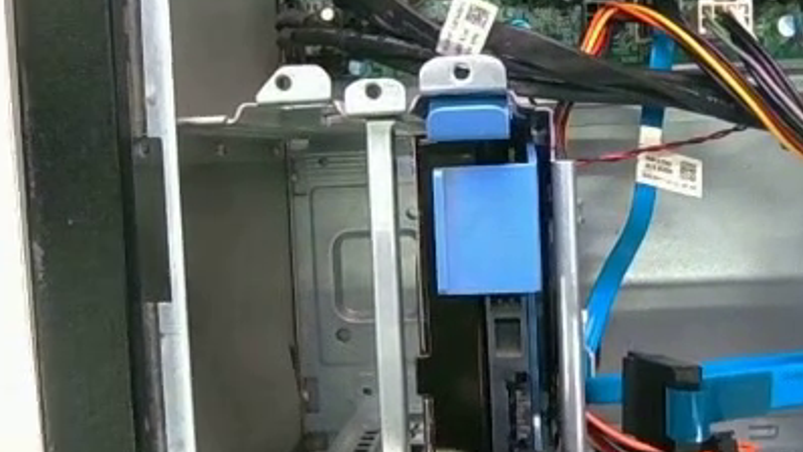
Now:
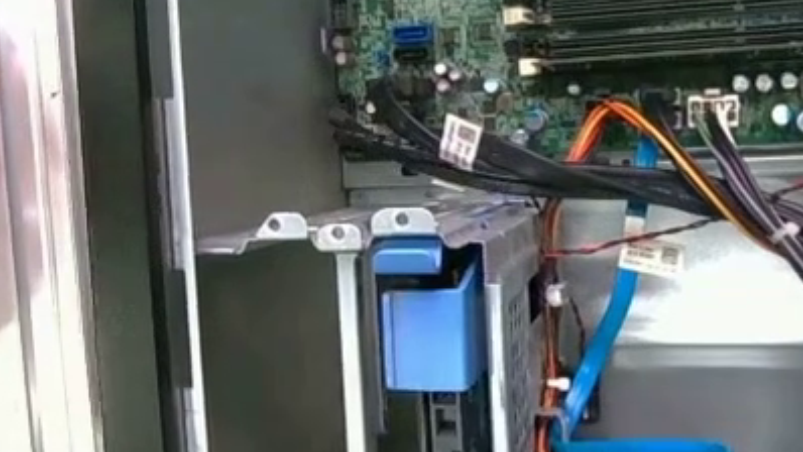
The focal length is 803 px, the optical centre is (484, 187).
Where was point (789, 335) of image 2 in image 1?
[782, 270]
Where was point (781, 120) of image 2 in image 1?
[788, 31]
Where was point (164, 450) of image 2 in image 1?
[133, 388]
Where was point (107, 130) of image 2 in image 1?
out of view
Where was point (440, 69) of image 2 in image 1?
out of view
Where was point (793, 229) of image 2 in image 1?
out of view
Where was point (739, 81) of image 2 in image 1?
out of view
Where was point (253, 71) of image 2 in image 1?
out of view
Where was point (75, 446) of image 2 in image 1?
out of view
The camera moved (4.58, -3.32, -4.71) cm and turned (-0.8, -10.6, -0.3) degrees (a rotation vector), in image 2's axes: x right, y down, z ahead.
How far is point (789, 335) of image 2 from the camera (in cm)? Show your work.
Same point in image 1: (782, 270)
Lens distortion: small
With the camera's turn undone = (782, 270) rotated by (0.8, 10.6, 0.3) degrees = (965, 268)
Parallax in x = 965 − 789 = 176 px
Pixels from centre = 965 − 484 = 481 px
Depth = (focal length × move right − pixels from centre × move ahead) ÷ parallax = (803 × 4.58 − 481 × (-4.71)) ÷ 176 = (3677.74 − (-2265.51)) ÷ 176 = 5943.25 ÷ 176 = 33.8 cm
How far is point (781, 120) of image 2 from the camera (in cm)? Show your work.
Same point in image 1: (788, 31)
Lens distortion: small
With the camera's turn undone = (788, 31) rotated by (0.8, 10.6, 0.3) degrees = (975, 6)
Parallax in x = 975 − 781 = 194 px
Pixels from centre = 975 − 484 = 491 px
Depth = (focal length × move right − pixels from centre × move ahead) ÷ parallax = (803 × 4.58 − 491 × (-4.71)) ÷ 194 = (3677.74 − (-2312.61)) ÷ 194 = 5990.35 ÷ 194 = 30.9 cm
